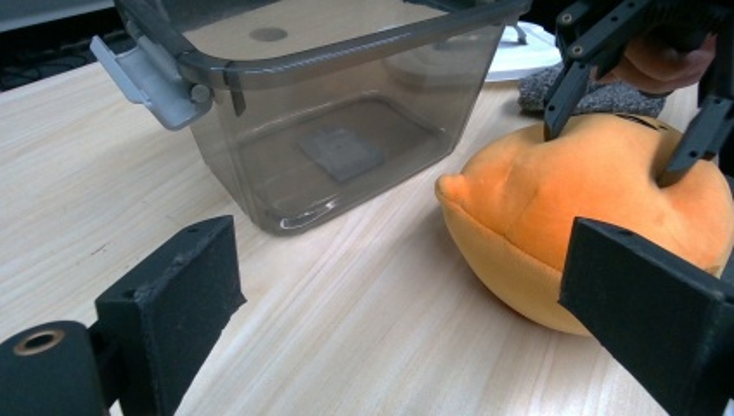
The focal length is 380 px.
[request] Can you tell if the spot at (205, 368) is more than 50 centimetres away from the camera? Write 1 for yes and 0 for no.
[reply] 0
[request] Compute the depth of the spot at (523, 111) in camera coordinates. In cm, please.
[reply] Somewhere near 38.7 centimetres.
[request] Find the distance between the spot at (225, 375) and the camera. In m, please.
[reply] Its depth is about 0.191 metres.
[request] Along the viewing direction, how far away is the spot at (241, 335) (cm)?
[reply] Maybe 20.7 centimetres.
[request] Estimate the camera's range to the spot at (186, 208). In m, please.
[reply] Approximately 0.271 metres.
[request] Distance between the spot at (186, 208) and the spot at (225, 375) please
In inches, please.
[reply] 5.1 inches
